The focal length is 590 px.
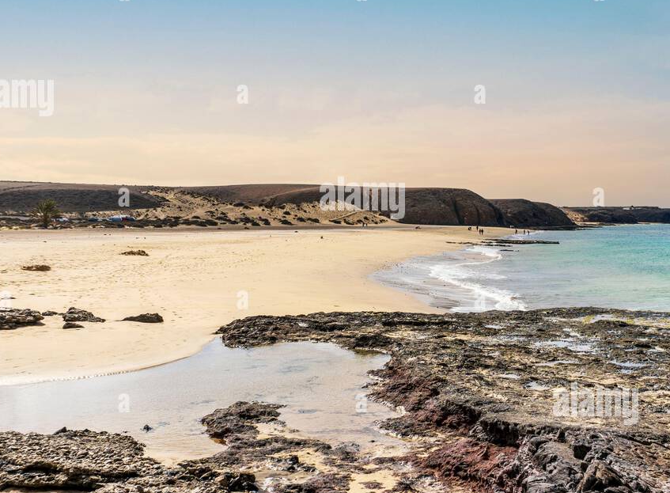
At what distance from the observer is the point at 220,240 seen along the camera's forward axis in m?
48.4

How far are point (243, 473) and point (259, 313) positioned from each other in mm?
10434

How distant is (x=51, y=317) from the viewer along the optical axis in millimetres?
13909

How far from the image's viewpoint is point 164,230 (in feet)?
214

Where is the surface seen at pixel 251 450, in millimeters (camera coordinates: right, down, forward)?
(-896, 2203, 6455)

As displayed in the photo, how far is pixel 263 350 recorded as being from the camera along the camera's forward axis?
1197cm

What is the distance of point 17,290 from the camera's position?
58.1 ft

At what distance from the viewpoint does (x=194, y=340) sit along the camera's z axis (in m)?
12.7

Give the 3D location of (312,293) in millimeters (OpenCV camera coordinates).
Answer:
(-775, 1652, 20723)

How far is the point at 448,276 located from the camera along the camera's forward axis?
3000 centimetres

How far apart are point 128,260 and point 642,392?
81.0 feet

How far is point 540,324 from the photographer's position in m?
15.1

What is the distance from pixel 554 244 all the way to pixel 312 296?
54762mm

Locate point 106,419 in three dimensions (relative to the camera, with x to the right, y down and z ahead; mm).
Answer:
(-2911, 2210, 7717)

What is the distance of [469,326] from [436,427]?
7.67 m

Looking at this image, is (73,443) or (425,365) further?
(425,365)

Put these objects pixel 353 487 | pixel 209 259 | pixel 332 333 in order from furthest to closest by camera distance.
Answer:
1. pixel 209 259
2. pixel 332 333
3. pixel 353 487

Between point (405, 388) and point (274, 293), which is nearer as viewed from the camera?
point (405, 388)

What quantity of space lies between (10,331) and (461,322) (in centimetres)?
1028

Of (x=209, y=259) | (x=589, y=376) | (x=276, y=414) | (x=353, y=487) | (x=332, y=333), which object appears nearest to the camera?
(x=353, y=487)

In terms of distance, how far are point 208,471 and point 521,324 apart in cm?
1132

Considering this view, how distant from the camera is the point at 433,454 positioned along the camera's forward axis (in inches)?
243

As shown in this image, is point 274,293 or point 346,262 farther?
point 346,262
